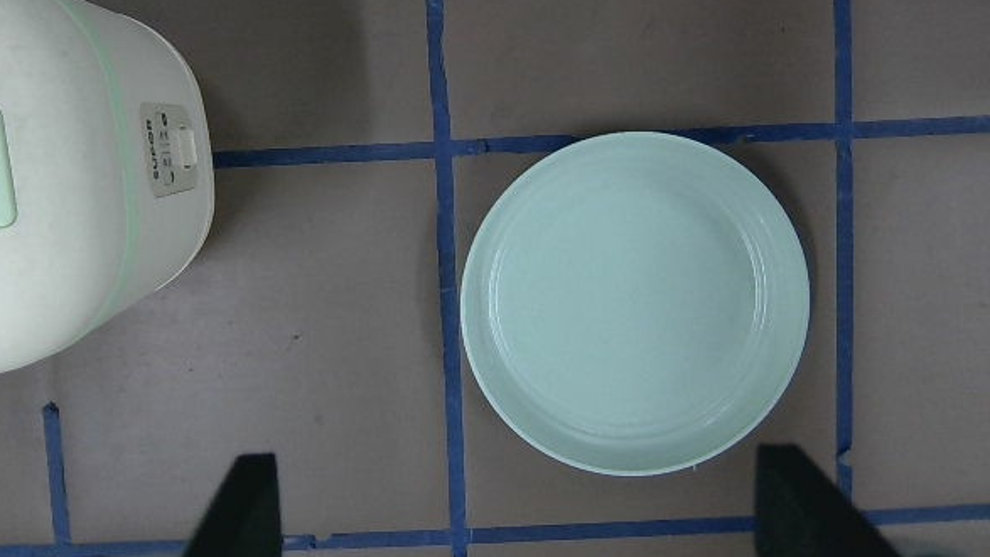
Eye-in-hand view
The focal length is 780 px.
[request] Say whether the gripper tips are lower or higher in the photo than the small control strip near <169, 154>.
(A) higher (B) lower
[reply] B
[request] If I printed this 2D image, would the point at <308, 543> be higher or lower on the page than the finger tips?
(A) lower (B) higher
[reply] A
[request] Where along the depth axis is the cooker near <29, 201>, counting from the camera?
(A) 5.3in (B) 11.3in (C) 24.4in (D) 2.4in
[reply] B
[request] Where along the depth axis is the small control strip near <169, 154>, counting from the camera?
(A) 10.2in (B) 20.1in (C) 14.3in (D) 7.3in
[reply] C
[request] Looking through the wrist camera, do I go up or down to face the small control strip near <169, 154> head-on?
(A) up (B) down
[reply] A
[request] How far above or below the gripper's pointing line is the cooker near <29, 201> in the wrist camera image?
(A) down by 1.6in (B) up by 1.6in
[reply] B
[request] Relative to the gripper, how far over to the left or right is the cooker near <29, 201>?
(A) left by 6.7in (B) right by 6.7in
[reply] A
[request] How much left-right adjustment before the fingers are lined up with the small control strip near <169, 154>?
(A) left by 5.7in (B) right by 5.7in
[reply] A
